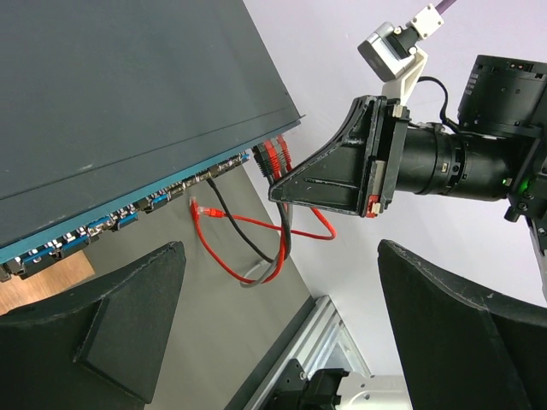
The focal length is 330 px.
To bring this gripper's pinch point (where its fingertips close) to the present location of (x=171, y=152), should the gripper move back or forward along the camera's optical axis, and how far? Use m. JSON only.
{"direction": "forward", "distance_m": 0.040}

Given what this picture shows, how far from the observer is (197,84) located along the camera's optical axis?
23.2 cm

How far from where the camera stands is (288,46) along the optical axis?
0.69 meters

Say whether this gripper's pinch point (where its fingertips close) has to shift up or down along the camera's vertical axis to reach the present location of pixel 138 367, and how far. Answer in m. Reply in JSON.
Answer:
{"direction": "down", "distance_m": 0.031}

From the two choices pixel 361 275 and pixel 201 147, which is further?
pixel 361 275

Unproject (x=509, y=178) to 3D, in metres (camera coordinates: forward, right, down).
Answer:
(0.266, 0.187, -0.022)

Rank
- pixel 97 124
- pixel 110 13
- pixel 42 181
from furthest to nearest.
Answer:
pixel 110 13 → pixel 97 124 → pixel 42 181

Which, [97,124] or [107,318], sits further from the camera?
[97,124]

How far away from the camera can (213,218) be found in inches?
24.71

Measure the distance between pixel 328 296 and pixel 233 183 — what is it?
1.210 ft

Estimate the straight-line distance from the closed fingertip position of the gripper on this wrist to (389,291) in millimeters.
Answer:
49

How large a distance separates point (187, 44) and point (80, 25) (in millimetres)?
82

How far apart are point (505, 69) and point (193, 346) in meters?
0.50

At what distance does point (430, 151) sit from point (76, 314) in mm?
266

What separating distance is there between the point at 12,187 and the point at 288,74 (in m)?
0.66

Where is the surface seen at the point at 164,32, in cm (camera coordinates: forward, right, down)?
(22.0, -7.5, -11.6)

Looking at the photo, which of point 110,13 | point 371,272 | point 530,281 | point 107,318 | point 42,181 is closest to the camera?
point 107,318

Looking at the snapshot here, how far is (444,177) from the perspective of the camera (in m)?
0.27

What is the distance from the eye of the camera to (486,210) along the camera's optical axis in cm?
61.6

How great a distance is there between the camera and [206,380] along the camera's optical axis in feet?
1.62

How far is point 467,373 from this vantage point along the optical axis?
77mm

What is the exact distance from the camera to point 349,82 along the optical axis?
0.66 meters

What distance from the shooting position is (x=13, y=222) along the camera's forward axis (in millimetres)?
115

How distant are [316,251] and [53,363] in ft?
2.47

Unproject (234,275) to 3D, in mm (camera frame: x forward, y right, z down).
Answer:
(588, -76, 123)

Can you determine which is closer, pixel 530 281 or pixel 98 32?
pixel 98 32

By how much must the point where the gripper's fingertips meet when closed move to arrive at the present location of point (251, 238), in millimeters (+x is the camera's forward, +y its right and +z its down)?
(542, -55, 49)
